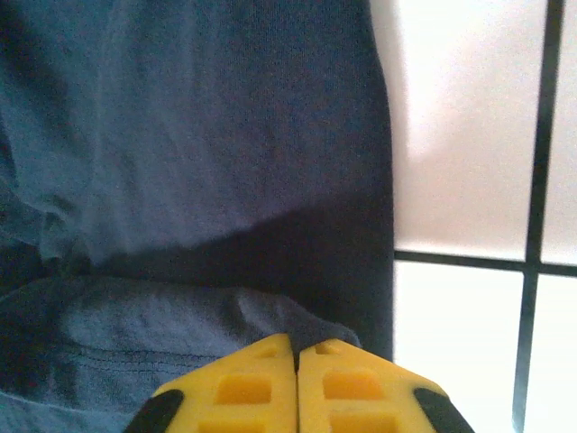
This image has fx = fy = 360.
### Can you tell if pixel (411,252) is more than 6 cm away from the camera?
yes

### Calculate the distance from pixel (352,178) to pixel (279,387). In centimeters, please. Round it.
8 cm

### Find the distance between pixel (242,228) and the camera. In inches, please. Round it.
6 in

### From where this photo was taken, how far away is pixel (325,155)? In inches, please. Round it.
5 in

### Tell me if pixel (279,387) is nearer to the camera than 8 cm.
yes

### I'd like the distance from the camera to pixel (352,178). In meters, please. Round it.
0.12 m

